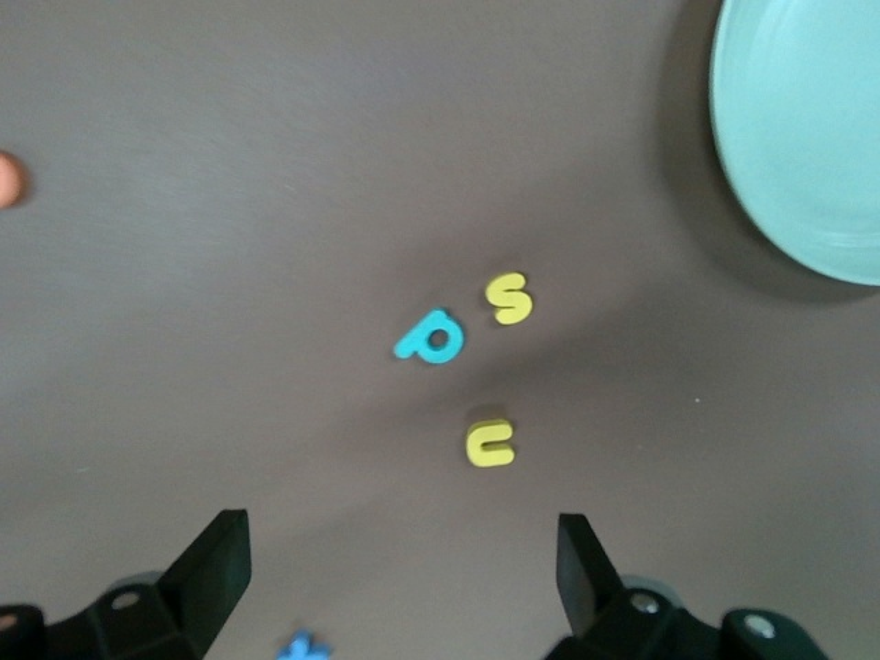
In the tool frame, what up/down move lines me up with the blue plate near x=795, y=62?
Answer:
up 174 millimetres
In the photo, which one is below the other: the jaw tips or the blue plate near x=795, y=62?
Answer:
the jaw tips
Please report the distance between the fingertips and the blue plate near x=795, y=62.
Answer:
roughly 266 millimetres
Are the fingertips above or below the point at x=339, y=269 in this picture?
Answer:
below
